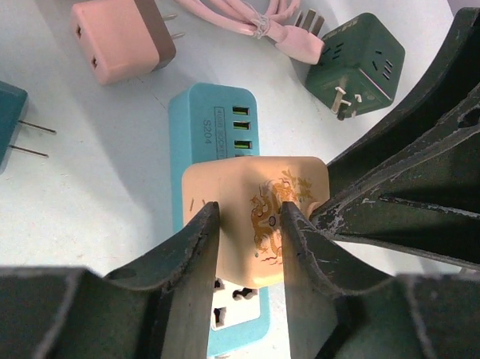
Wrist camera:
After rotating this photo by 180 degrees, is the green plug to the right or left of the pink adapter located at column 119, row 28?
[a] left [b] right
a
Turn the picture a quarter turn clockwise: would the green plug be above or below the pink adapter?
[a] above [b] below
b
